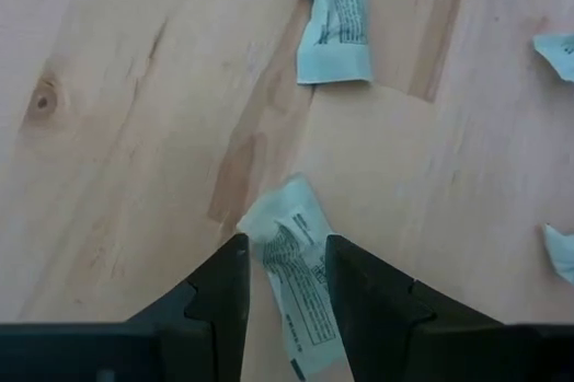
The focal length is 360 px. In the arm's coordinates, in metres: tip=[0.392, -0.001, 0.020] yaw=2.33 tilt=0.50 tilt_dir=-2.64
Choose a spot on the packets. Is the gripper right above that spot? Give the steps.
Packets: at (300, 275)
Going straight down, the gripper lands at: (285, 249)
Gap right in the image ≈ 0.005 m
Gap up in the image ≈ -0.009 m
Image right, in the arm's axes = (cos(yaw), sin(yaw)) = (cos(2.33), sin(2.33)) = (-0.688, 0.725)
Image up, in the arm's axes = (-sin(yaw), cos(yaw)) = (-0.725, -0.688)
Move = gap right × image right + gap up × image up = 0.005 × (-0.688, 0.725) + (-0.009) × (-0.725, -0.688) = (0.003, 0.010) m
Goal = tip + move = (0.392, -0.001) + (0.003, 0.010) = (0.395, 0.009) m
Distance to move = √(0.003² + 0.010²) = 0.010 m
Lined up (within 0.02 m)? 0.010 < 0.02, so yes
